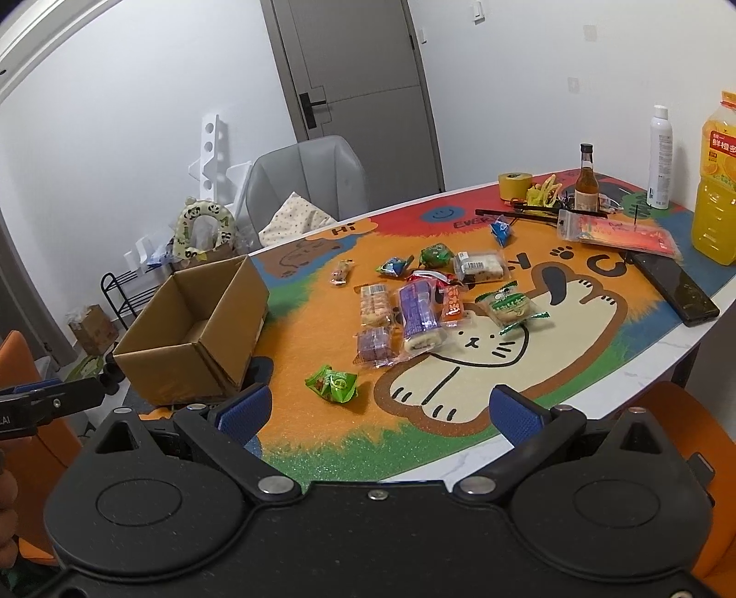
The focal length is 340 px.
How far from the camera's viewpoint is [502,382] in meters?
0.326

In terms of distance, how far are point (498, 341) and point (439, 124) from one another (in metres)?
1.985

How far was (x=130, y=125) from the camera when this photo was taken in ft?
5.051

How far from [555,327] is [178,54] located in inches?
92.71

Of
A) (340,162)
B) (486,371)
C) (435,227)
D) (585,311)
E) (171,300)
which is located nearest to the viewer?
(486,371)

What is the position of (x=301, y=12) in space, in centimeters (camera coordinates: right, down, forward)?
(-46.2, -175.5, 147.2)

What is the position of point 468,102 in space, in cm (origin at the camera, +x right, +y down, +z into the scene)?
(45.8, -101.4, 148.3)

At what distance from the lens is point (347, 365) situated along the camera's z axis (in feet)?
1.303

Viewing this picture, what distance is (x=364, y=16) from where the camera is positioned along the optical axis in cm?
156.8

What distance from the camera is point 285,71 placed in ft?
5.476

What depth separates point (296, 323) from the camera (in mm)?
492

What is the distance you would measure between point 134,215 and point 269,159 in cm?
136.8

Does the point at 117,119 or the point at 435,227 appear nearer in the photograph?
the point at 435,227

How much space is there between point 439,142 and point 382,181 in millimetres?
460

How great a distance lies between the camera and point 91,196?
1666mm

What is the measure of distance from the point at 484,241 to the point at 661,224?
1.305 feet

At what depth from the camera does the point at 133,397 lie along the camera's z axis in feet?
1.374

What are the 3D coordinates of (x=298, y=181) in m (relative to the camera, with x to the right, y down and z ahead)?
(-0.312, -0.481, 1.266)

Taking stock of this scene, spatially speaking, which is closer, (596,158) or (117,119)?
(596,158)

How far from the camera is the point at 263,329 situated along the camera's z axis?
495mm

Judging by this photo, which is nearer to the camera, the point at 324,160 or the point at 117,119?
the point at 324,160

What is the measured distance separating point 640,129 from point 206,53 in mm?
2192

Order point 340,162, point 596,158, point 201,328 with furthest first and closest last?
1. point 340,162
2. point 596,158
3. point 201,328
